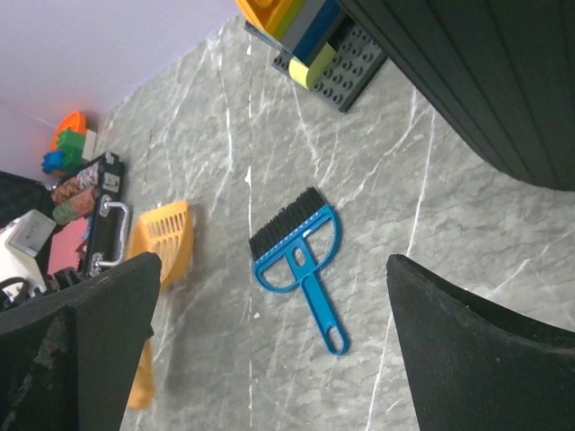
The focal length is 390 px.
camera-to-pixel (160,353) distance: 47 centimeters
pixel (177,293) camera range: 49 centimeters
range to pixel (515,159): 24 centimeters
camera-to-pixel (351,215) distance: 36 centimeters
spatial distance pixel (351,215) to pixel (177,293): 25 centimeters
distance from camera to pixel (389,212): 34 centimeters
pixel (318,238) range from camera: 38 centimeters
